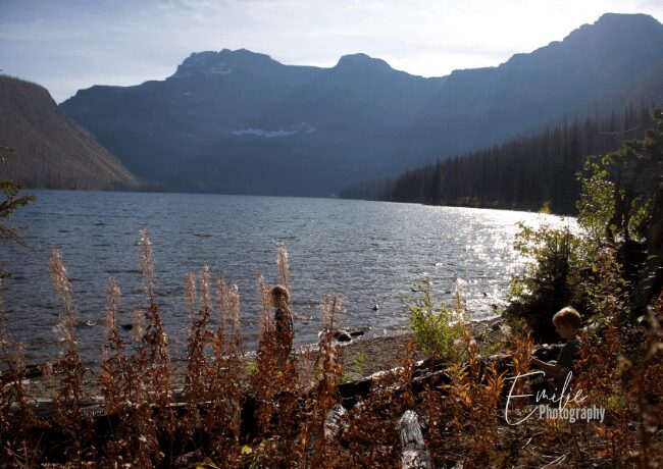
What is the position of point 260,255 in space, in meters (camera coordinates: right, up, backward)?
(-6.69, -1.97, -45.16)

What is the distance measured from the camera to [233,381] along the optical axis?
163 inches

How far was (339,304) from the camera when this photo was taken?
3.54m

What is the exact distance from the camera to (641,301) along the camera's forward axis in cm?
809

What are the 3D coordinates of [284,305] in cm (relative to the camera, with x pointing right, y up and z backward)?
(-57, -85, -574)

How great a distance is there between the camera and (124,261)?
40.4 meters

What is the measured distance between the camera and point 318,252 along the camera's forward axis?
49.4 m

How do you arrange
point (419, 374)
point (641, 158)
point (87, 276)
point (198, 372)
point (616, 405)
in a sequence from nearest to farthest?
point (198, 372), point (616, 405), point (419, 374), point (641, 158), point (87, 276)

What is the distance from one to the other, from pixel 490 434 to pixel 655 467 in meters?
1.66

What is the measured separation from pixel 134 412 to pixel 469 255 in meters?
49.6

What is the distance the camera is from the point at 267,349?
3.82 m

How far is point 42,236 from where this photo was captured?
186 ft

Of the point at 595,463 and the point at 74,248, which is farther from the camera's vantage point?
the point at 74,248

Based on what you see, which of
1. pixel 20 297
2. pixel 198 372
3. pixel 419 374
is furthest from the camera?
pixel 20 297

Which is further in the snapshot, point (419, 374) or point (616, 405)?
point (419, 374)

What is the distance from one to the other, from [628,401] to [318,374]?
3395 millimetres

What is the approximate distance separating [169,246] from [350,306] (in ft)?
101

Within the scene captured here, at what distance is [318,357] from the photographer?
3361mm

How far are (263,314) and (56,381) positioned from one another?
1152cm

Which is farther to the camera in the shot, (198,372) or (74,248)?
(74,248)

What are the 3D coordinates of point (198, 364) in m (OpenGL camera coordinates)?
(-1.16, -1.13, -4.16)

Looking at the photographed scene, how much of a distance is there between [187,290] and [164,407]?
146 centimetres

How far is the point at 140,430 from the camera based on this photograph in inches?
136
